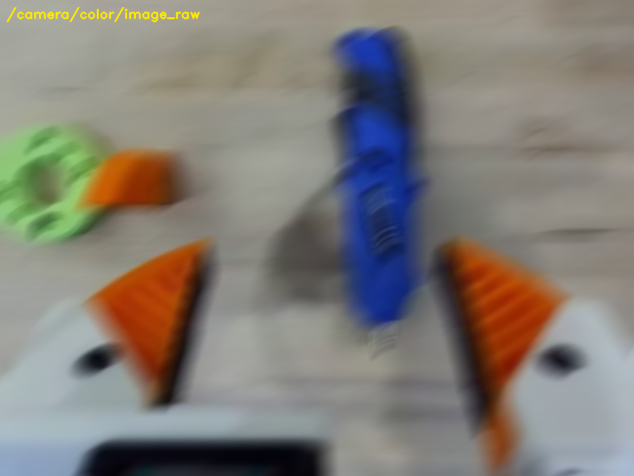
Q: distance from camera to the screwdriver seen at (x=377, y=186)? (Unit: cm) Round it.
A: 32
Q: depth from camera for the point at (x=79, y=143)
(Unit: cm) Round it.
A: 36
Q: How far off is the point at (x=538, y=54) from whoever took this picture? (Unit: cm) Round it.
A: 35
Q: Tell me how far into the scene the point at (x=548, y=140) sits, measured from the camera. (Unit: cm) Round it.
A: 35
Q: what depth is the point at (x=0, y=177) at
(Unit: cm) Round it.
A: 36
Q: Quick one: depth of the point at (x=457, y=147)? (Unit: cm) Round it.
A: 36
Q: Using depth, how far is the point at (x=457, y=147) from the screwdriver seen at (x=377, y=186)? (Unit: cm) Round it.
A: 8
